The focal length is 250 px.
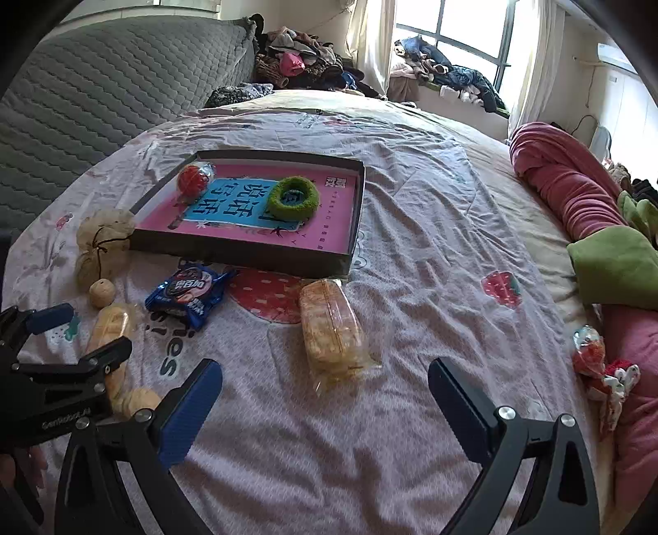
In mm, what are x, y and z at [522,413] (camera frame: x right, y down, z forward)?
(171, 110, 151)

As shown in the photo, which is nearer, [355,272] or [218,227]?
[355,272]

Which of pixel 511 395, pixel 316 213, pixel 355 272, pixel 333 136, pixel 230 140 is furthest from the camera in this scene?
pixel 333 136

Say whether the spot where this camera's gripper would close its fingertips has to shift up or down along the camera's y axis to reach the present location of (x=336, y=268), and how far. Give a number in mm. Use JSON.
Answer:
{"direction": "up", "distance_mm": 54}

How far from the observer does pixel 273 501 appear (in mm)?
110

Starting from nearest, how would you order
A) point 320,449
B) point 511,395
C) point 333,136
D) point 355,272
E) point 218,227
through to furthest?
point 320,449 < point 511,395 < point 355,272 < point 218,227 < point 333,136

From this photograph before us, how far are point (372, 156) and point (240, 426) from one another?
18.69 inches

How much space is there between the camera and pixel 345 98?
104.8 centimetres

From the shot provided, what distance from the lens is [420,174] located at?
16.37 inches

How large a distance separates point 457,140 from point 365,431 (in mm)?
995

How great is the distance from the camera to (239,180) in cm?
35.5

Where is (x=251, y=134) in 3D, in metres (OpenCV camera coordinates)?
(-0.173, -0.350, 0.481)

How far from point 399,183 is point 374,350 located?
0.991 ft

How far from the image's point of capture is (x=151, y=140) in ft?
1.62

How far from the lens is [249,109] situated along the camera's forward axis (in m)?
0.66

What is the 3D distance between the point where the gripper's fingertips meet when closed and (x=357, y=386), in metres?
0.06

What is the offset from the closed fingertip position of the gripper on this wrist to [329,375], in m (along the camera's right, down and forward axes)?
(0.001, 0.024, 0.038)

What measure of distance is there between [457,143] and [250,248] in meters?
0.80

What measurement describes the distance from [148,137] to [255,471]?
32.47 inches

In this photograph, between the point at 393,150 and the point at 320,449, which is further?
the point at 393,150

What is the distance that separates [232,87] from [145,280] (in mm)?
1267

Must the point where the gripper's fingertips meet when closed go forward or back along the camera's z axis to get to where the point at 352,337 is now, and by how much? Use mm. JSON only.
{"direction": "forward", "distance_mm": 41}

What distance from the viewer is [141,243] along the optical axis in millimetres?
243

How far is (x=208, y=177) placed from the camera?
0.31 metres

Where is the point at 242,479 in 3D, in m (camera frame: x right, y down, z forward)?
(-0.052, 0.119, 0.117)

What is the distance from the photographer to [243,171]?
1.228 ft

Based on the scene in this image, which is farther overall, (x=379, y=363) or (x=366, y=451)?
(x=379, y=363)
